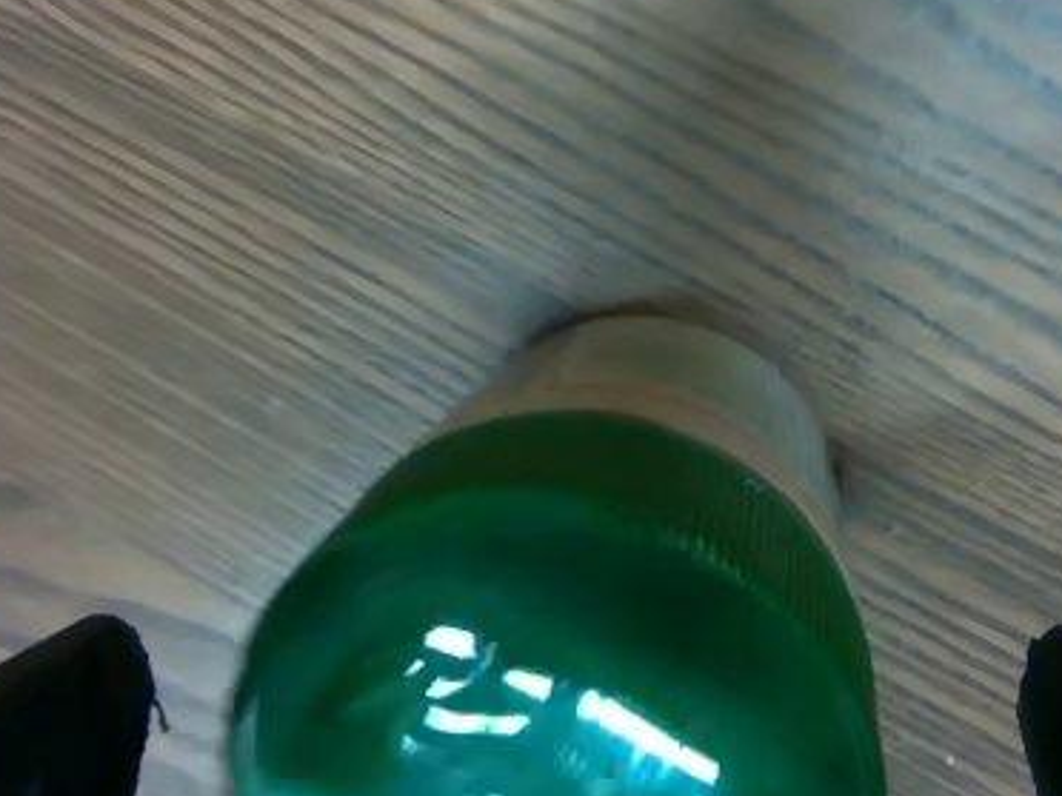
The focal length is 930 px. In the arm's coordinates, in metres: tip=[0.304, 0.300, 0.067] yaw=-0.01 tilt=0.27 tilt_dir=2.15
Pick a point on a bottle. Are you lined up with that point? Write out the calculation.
Bottle: at (558, 660)
Spot straight below the gripper: (589, 668)
Offset right in the image ≈ 0.000 m
Offset up in the image ≈ 0.009 m
Image right, in the arm's axes = (cos(yaw), sin(yaw)) = (cos(-0.01), sin(-0.01)) = (1.000, -0.010)
Image up, in the arm's axes = (-sin(yaw), cos(yaw)) = (0.010, 1.000)
Move = offset right × image right + offset up × image up = 0.000 × (1.000, -0.010) + 0.009 × (0.010, 1.000) = (0.000, 0.009) m
New position = tip + move = (0.304, 0.300) + (0.000, 0.009) = (0.304, 0.309) m
Length of the move = √(0.000² + 0.009²) = 0.009 m
Lined up (within 0.02 m)? 0.009 < 0.02, so yes
